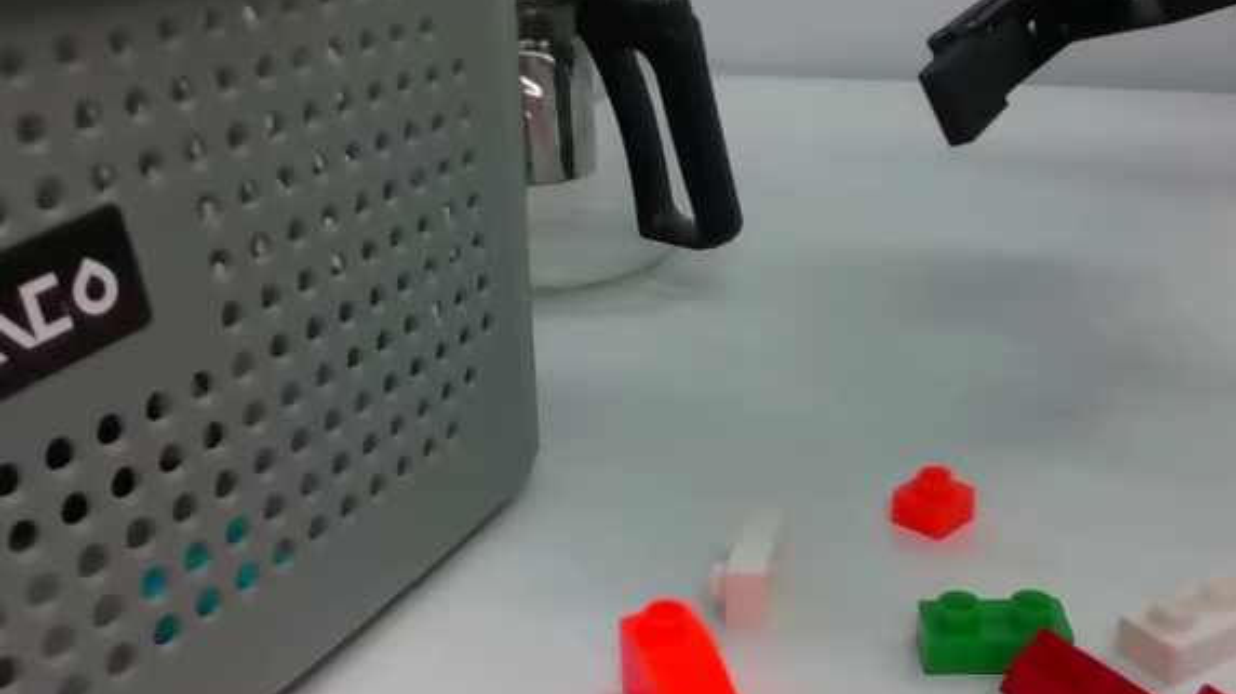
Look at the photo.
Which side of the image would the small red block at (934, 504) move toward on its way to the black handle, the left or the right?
left
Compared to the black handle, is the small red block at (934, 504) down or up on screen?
down
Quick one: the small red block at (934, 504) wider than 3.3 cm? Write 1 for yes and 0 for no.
0
